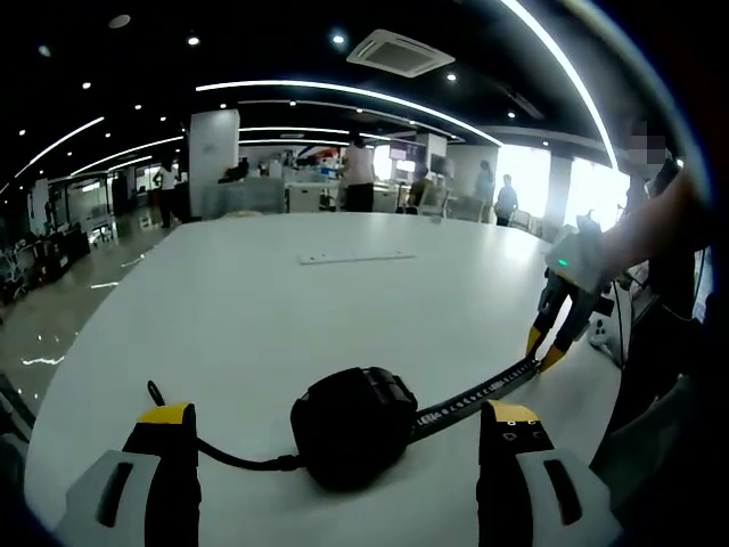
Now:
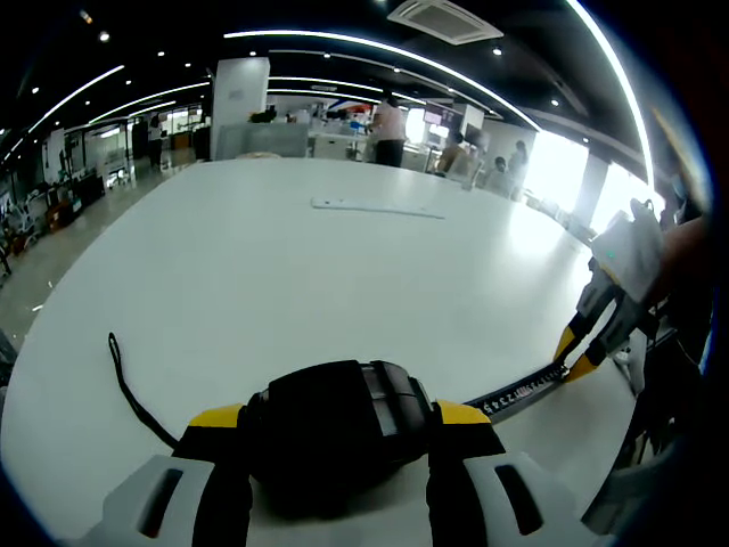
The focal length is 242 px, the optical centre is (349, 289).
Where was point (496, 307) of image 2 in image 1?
[468, 325]
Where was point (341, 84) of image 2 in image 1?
[308, 131]
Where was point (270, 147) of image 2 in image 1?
[247, 202]
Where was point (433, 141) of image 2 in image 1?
[401, 177]
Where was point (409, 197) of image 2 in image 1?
[385, 241]
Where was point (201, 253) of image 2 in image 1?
[212, 312]
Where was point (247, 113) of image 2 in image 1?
[222, 167]
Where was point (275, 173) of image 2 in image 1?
[260, 232]
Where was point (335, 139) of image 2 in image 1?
[308, 188]
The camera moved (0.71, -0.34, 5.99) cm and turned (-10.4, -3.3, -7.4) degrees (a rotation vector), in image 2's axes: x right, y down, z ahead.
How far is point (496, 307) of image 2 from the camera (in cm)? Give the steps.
In image 1: (468, 325)
Lens distortion: too large to triangulate
Estimated depth ≈ 27.1 cm
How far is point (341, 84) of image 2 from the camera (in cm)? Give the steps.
In image 1: (308, 131)
Lens distortion: too large to triangulate
Estimated depth ≈ 435.9 cm
